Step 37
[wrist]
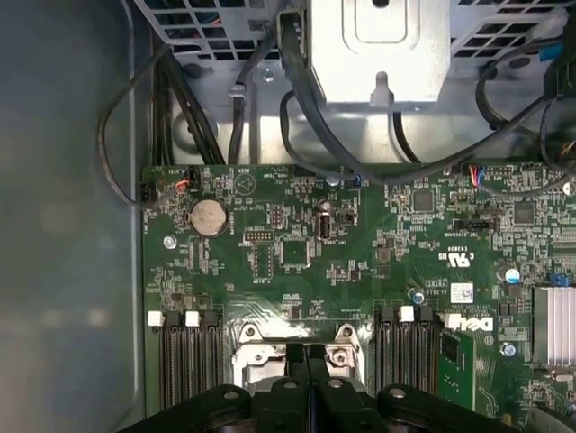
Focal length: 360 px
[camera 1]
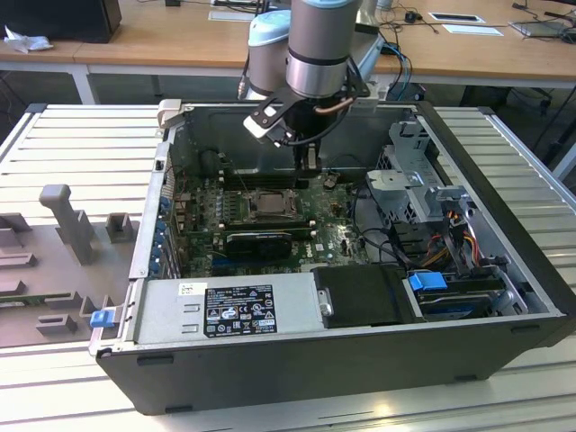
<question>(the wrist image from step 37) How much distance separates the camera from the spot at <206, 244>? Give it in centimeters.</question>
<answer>Roughly 20.7 centimetres from the viewpoint.</answer>
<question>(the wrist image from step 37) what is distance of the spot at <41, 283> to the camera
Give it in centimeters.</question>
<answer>I'd estimate 12.6 centimetres.</answer>
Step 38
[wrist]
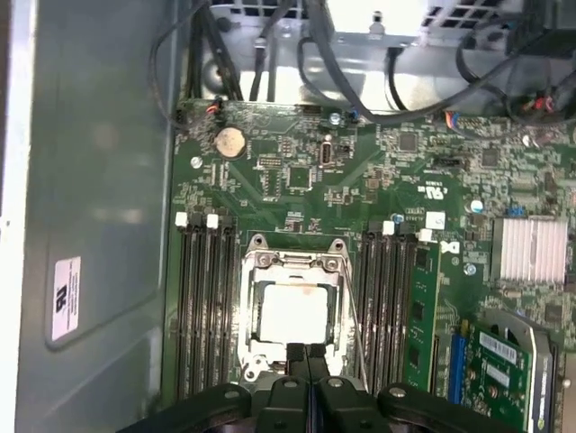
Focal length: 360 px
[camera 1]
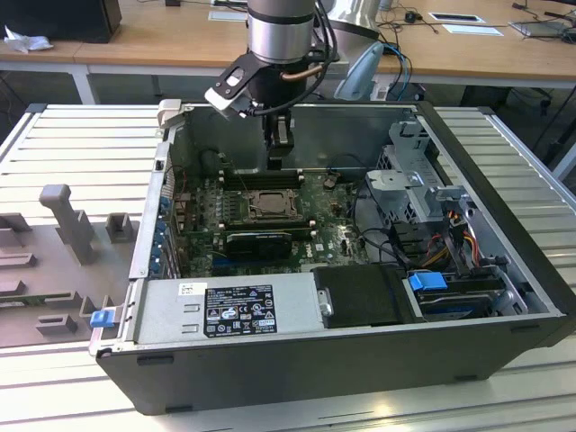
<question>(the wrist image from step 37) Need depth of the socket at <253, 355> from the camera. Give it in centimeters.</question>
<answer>20.2 centimetres, roughly.</answer>
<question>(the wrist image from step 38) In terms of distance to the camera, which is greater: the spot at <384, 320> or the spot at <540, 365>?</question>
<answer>The spot at <384, 320>.</answer>
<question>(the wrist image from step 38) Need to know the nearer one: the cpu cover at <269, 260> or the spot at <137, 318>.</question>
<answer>That's the spot at <137, 318>.</answer>
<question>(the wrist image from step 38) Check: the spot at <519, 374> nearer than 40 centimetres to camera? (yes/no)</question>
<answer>yes</answer>
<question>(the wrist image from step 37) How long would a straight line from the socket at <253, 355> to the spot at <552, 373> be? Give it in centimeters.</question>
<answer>~17.3 centimetres</answer>
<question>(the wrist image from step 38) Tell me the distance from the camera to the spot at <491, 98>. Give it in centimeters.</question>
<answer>Close to 25.9 centimetres.</answer>
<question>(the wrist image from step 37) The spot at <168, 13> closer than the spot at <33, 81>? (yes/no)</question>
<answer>no</answer>
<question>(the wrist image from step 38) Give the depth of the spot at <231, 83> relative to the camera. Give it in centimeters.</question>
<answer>25.8 centimetres, roughly.</answer>
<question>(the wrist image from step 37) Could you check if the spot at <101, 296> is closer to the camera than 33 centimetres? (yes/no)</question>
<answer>yes</answer>
